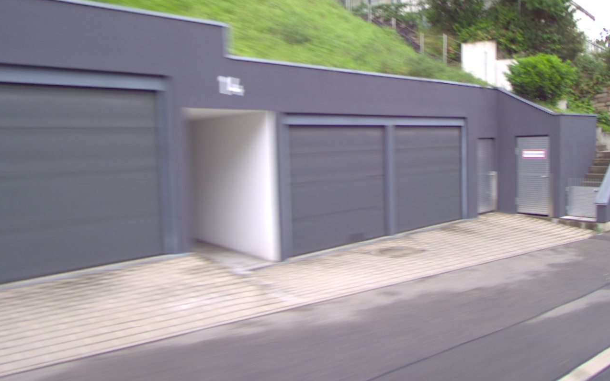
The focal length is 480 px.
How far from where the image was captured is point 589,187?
11.0 m

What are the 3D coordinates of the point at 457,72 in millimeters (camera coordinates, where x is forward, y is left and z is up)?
(11680, -3851, 2885)

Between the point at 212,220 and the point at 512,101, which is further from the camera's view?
the point at 512,101

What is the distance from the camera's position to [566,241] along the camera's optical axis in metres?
8.95

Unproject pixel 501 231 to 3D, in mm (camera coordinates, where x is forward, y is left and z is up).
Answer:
(9892, -4194, -835)

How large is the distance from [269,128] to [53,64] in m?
3.22

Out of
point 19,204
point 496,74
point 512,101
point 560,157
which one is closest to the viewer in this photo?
point 19,204

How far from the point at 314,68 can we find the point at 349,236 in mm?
3116

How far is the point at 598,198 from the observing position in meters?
10.6

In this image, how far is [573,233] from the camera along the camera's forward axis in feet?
32.6

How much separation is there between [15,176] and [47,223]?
0.64m

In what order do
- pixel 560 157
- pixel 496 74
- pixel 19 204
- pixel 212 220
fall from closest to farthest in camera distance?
pixel 19 204 < pixel 212 220 < pixel 560 157 < pixel 496 74

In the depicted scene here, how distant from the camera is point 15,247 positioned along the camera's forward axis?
5.82m

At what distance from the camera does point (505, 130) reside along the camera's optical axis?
40.0 feet

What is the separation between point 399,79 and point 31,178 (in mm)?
6778

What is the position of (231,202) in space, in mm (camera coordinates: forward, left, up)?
(9138, 1374, -210)

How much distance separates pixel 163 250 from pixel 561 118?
943cm

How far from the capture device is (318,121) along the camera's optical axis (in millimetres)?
8499

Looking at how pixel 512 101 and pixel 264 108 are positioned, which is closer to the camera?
pixel 264 108

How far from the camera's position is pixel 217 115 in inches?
360

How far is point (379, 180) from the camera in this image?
9.69 meters

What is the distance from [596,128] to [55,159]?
41.4 feet

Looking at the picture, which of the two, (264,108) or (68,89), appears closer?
(68,89)
